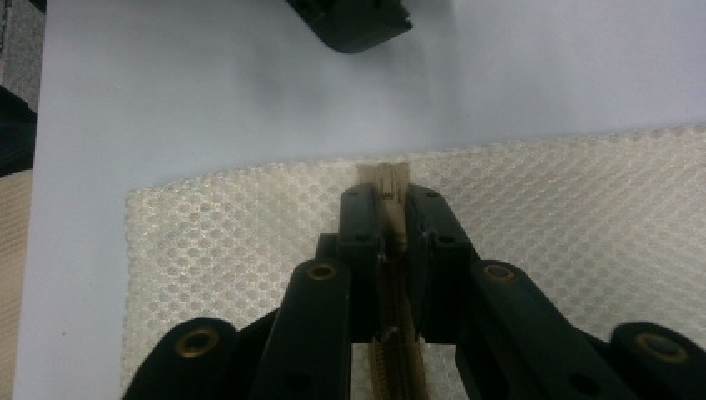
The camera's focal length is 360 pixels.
Estimate, in the real 3D scene, the distance from the point at x=238, y=145 to the point at x=285, y=207. Measure in cm. Reply in plain English. -> Estimated: 3 cm.
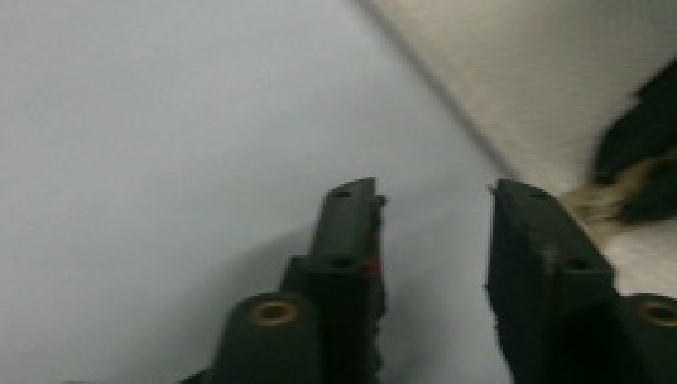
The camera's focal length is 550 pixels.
Estimate, in the real 3D scene, the distance from the point at x=493, y=157 to the point at x=152, y=276. Measure in cm. Reply in plain English. -> Estimated: 9 cm.
